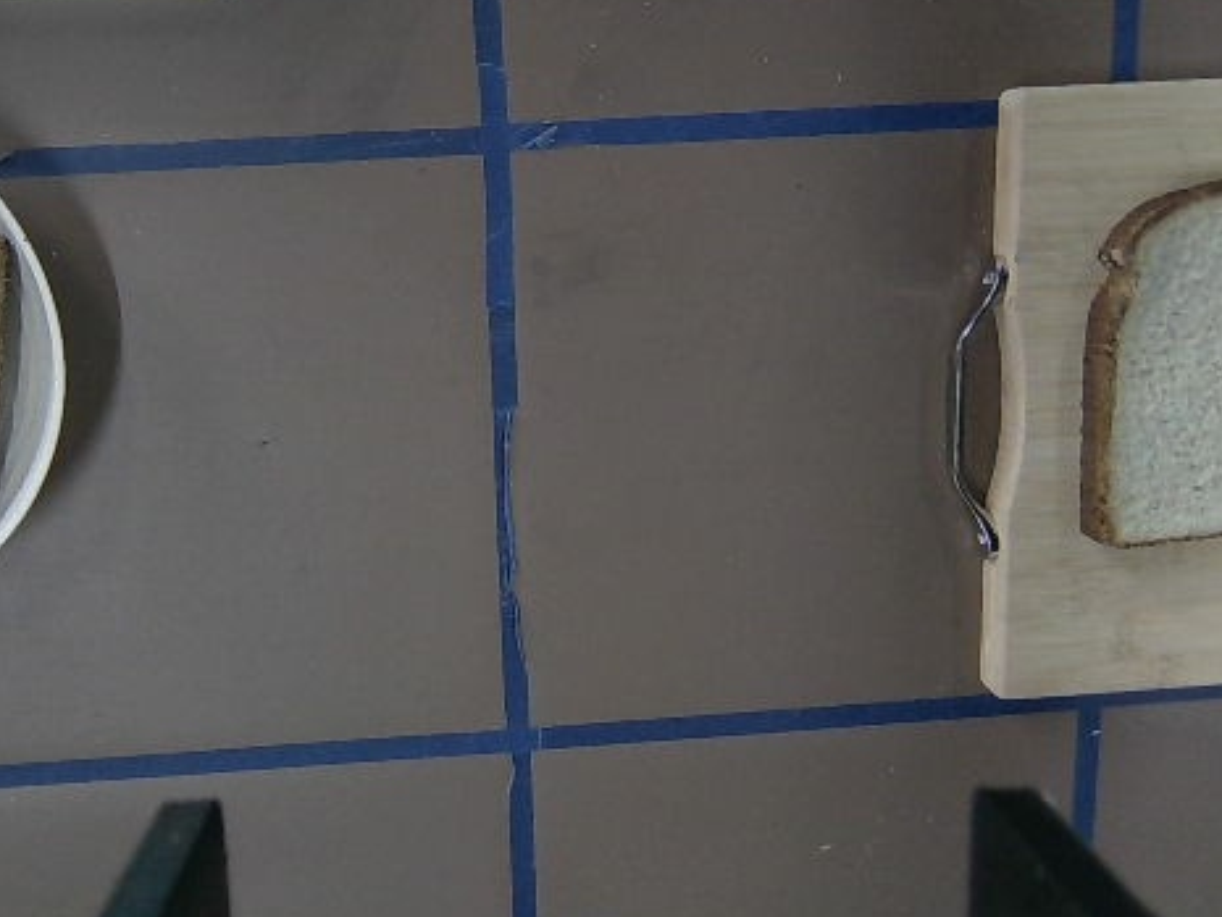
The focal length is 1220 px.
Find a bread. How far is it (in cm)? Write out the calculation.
Pixel: (1210, 342)
Edge pixels: (1207, 185), (1207, 534)
Span in the image = 534 - 185 = 349 px
Real span ≈ 13.2 cm
Distance = focal length · real span / span in the image = 1220 · 13.2 / 349 = 46.1 cm
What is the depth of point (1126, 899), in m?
0.118
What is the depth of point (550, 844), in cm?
50.2
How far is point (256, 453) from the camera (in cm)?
46.5
